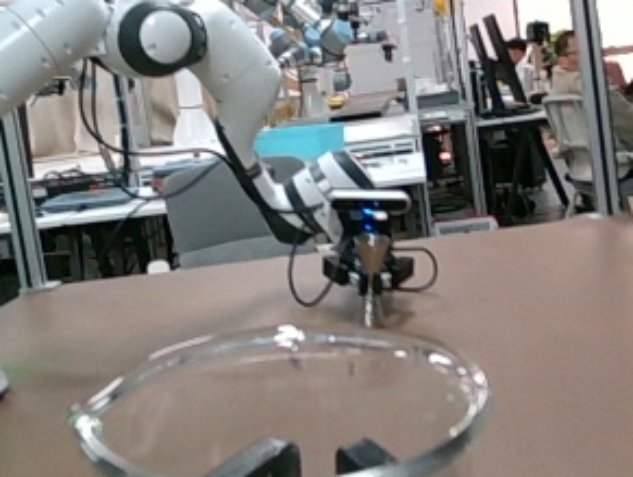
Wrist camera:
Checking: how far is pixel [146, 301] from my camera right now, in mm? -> 1516 millimetres
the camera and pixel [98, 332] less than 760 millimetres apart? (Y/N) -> N
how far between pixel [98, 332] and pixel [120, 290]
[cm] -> 29.1 centimetres
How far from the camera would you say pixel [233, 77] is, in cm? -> 118.6 centimetres
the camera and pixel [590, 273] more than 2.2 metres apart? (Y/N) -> N
